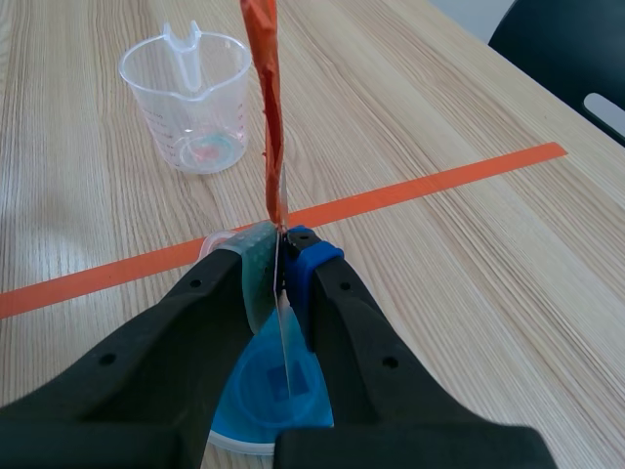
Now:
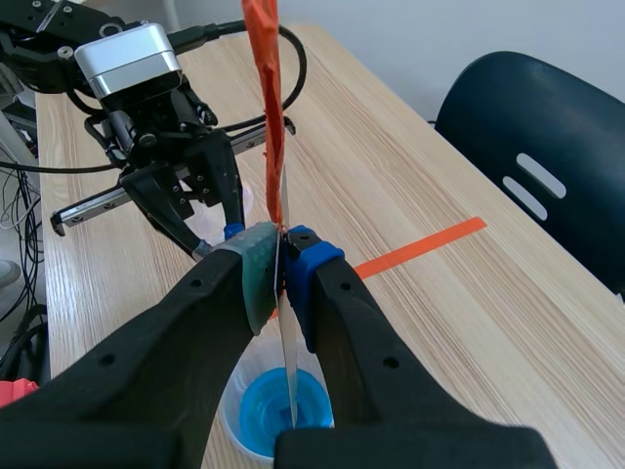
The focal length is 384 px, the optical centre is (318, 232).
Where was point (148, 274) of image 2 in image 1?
[95, 171]
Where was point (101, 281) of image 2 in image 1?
[25, 175]
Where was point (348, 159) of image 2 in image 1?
[381, 68]
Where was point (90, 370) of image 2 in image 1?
on the gripper
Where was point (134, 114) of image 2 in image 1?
out of view
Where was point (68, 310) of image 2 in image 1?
out of view
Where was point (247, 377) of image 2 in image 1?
hidden
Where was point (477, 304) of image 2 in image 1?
[563, 247]
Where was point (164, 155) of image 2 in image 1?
out of view
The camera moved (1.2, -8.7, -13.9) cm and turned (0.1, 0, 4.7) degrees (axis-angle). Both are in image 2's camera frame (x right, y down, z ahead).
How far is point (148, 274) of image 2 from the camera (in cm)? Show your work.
In image 1: (95, 171)
Lens distortion: small
With the camera's turn undone = (95, 171) rotated by (-0.1, 0, -4.7) degrees = (91, 190)
Shift in y = 190 - 274 = -84 px
Pixels from centre = 190 - 232 = -42 px
Depth = (focal length * move down - pixels from centre * move ahead) / shift = (384 * (-8.7) - (-42) * (-13.9)) / (-84) = (-3340.8 - 583.8) / (-84) = -3924.6 / (-84) = 46.7 cm
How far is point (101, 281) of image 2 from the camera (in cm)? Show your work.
In image 1: (25, 175)
Lens distortion: small
With the camera's turn undone = (25, 175) rotated by (-0.1, 0, -4.7) degrees = (21, 200)
Shift in y = 200 - 281 = -81 px
Pixels from centre = 200 - 232 = -32 px
Depth = (focal length * move down - pixels from centre * move ahead) / shift = (384 * (-8.7) - (-32) * (-13.9)) / (-81) = (-3340.8 - 444.8) / (-81) = -3785.6 / (-81) = 46.7 cm
